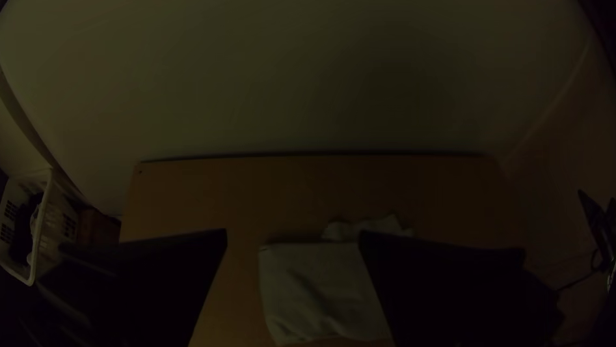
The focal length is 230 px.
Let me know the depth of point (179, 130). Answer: About 403 millimetres.
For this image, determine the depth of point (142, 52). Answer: Somewhere near 234 millimetres.
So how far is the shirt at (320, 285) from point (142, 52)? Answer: Just about 493 millimetres.
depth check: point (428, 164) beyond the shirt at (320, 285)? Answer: yes
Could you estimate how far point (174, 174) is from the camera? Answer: About 442 millimetres from the camera.
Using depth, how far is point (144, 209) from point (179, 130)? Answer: Straight line: 189 millimetres.
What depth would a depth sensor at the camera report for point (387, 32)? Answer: Roughly 299 millimetres.
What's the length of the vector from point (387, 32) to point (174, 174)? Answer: 511 millimetres
